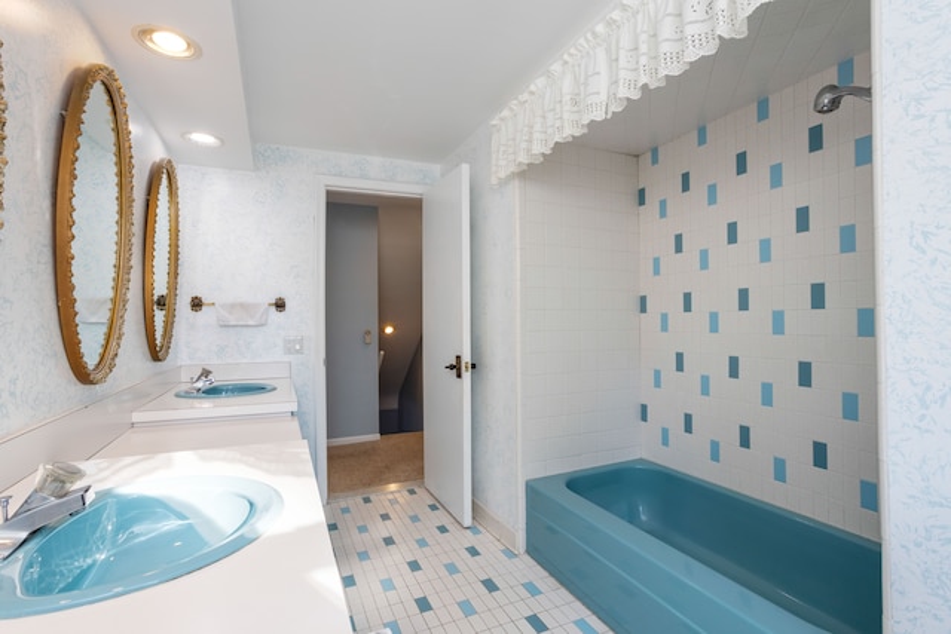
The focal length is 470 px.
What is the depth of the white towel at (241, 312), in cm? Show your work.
Endpoints: (215, 313), (268, 313)
True size ≈ 31.0 cm
Apparent size = 268 − 215 = 53 px
Depth = focal length × true size / apparent size = 470 × 31.0 / 53 = 274.9 cm
